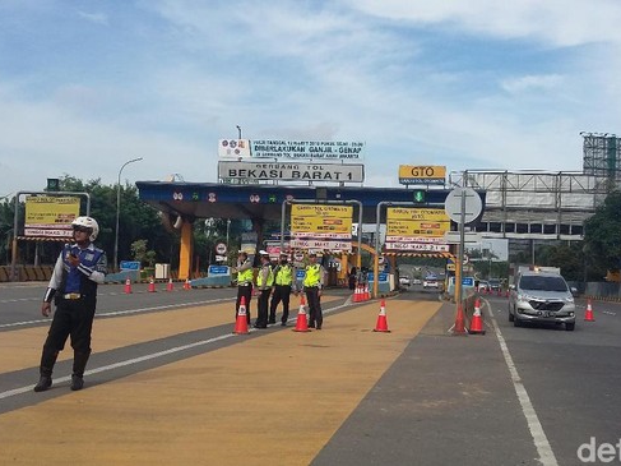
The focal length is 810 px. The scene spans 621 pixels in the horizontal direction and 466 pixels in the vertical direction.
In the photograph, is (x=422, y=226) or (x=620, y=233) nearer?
(x=422, y=226)

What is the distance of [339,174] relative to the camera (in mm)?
51730

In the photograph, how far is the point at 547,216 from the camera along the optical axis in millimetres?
63133

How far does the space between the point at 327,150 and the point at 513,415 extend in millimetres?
44080

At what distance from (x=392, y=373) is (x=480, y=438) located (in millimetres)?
4322

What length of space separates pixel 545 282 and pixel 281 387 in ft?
50.6

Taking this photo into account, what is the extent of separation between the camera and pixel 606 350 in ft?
54.7

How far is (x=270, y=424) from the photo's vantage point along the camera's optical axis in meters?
7.94

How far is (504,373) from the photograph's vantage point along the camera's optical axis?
12188 millimetres

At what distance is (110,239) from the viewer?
69.3 m

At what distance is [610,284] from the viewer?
2843 inches

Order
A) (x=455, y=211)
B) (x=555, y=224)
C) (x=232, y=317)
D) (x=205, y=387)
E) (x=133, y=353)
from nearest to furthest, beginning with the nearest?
(x=205, y=387) → (x=133, y=353) → (x=455, y=211) → (x=232, y=317) → (x=555, y=224)

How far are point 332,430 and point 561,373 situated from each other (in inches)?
235

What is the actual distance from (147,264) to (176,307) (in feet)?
140

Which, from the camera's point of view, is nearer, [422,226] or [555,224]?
[422,226]

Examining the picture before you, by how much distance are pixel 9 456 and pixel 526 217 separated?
59500 mm

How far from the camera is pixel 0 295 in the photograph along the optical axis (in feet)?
94.0

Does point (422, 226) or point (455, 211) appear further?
point (422, 226)

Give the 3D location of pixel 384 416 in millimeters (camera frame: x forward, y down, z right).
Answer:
(8457, 1906, 768)

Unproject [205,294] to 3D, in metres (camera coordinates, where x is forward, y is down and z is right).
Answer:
(37.69, 2.84, -4.85)

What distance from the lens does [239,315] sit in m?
17.4

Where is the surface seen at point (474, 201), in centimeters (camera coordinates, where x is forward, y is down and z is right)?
(1763, -69, 356)

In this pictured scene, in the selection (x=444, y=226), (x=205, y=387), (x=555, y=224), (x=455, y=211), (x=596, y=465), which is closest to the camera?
(x=596, y=465)
